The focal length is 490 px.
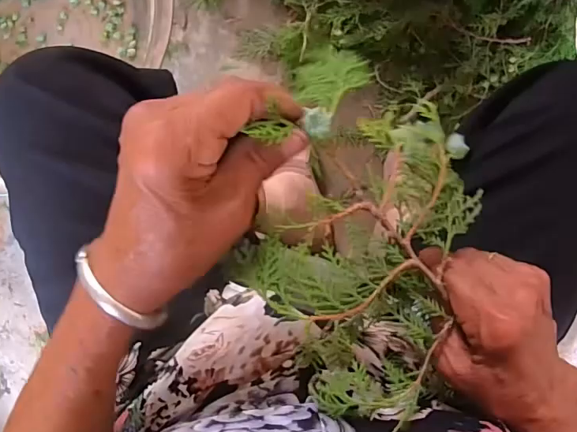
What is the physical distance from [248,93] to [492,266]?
16.0 centimetres

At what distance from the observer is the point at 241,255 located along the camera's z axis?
0.756 feet

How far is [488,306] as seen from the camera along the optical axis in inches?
8.83

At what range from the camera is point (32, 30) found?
67.3 cm

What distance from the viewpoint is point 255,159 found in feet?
0.723

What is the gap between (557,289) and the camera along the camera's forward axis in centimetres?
38.5

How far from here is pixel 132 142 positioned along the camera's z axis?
0.624 ft

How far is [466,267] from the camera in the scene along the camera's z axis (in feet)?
0.812

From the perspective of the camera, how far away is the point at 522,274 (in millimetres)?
247

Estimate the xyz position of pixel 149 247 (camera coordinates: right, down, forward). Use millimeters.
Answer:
(-60, 14, 203)

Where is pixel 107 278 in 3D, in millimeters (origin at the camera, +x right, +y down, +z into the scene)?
(-84, 30, 214)

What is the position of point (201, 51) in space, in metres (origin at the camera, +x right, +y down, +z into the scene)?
(-0.134, -0.252, 0.711)

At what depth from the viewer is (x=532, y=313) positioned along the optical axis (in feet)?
0.728
